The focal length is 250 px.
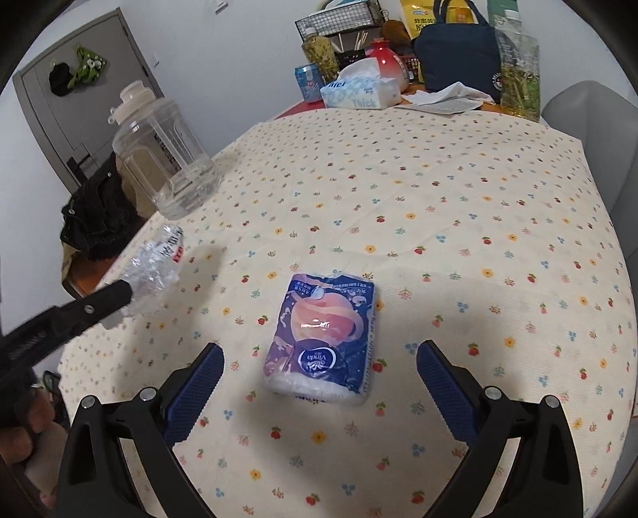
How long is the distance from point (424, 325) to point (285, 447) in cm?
10.8

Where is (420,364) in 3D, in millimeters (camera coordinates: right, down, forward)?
(48, 43, 104)

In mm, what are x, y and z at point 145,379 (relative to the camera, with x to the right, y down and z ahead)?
(-157, 96, 165)

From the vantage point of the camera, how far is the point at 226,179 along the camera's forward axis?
0.35 m

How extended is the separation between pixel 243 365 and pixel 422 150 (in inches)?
11.26

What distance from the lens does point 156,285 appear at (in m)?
0.15

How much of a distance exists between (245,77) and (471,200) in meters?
1.19

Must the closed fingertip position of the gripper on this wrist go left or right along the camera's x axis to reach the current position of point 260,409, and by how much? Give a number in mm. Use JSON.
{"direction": "left", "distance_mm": 37}

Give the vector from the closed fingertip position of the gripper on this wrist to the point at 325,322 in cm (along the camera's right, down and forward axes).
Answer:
(0.2, -1.0, 0.3)

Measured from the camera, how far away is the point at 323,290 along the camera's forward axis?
0.15m

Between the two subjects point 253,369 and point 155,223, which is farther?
point 155,223

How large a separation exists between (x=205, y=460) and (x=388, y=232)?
0.21m

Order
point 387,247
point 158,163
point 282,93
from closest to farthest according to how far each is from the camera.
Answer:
point 387,247 → point 158,163 → point 282,93

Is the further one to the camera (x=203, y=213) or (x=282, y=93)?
(x=282, y=93)

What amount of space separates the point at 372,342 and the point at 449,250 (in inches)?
3.53

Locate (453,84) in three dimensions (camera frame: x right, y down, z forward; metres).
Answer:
(0.266, -0.374, 0.321)

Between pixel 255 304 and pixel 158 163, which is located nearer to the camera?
pixel 255 304

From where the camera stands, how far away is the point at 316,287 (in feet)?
0.49

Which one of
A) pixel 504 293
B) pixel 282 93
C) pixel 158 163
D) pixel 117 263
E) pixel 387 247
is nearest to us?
pixel 504 293

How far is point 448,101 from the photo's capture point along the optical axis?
331 millimetres

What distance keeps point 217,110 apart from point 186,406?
1481 mm

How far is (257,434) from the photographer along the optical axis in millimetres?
121

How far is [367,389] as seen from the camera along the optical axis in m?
0.12

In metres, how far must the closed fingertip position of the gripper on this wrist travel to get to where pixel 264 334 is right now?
0.05

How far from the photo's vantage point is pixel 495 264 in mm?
139

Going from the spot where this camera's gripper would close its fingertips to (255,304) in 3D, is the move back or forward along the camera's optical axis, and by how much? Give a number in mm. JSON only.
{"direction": "forward", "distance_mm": 52}

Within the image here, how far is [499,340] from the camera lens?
111mm
